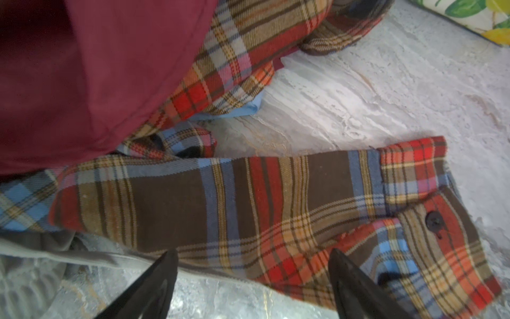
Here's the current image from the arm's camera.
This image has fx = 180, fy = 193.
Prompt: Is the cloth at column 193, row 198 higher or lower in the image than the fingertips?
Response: higher

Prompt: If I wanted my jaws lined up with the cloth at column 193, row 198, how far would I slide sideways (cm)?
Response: left 3.6 centimeters

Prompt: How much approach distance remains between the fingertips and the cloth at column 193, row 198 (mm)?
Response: about 26 millimeters

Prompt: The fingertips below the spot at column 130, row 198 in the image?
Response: yes

